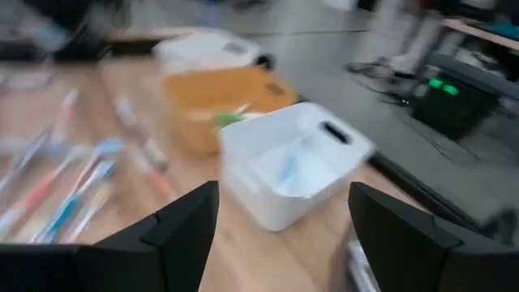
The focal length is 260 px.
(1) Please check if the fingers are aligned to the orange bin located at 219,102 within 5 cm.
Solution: No
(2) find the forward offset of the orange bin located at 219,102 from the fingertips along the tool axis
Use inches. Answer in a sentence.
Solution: In the gripper's forward direction, the gap from the tips to the orange bin located at 219,102 measures 16.7 in.
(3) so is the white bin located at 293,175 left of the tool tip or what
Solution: No
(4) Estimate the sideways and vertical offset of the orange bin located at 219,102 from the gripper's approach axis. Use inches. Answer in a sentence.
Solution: In the tool frame, pointing the fingers straight at the orange bin located at 219,102 calls for a shift of 3.6 in left and 1.8 in down.
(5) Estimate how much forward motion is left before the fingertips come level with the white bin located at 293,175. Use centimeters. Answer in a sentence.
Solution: In the pointing direction, the distance still to close between the jaws and the white bin located at 293,175 is 27.5 cm.
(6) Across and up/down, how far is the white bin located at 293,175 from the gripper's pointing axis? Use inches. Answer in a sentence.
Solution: To line the gripper up with the white bin located at 293,175 in its own frame, it should move 1.6 in right and 5.1 in down.
